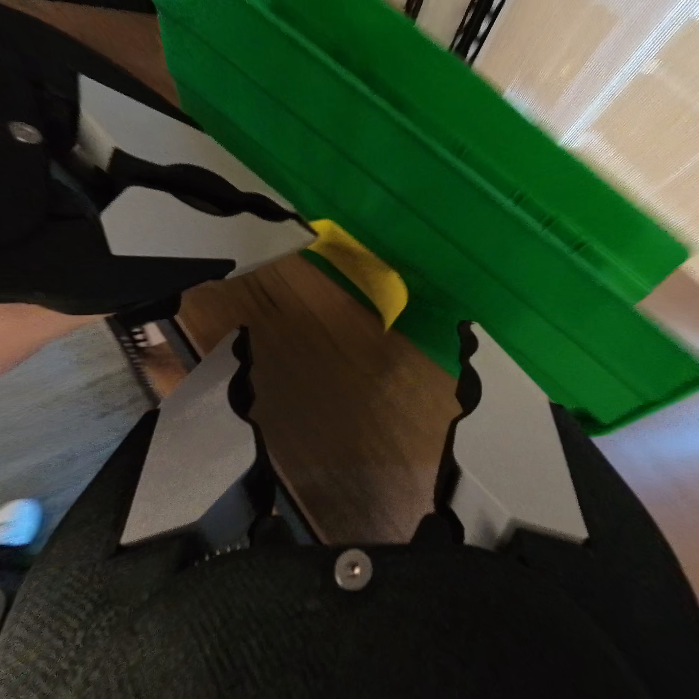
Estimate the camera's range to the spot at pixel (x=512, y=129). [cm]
18.1
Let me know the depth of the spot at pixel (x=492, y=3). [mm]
469
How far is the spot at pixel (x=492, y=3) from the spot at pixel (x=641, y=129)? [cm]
29.0
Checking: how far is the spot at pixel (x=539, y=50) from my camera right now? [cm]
45.5
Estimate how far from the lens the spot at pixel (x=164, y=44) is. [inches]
6.0
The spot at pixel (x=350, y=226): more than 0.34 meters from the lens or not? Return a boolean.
false
